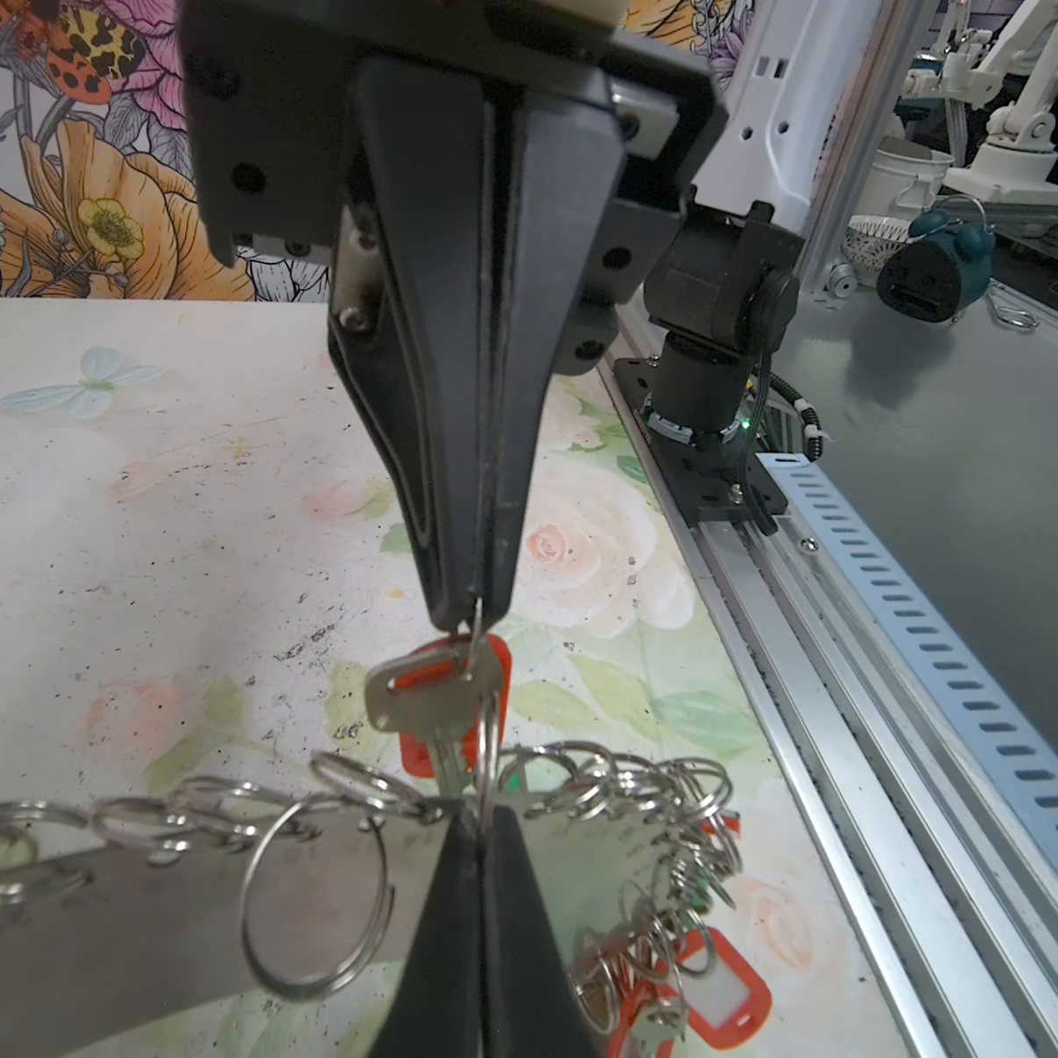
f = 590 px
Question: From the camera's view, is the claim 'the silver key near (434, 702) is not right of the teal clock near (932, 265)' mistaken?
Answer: no

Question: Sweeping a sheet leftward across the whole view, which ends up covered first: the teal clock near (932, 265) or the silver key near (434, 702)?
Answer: the teal clock

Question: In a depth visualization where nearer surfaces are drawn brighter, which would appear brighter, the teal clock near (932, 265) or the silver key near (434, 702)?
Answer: the silver key

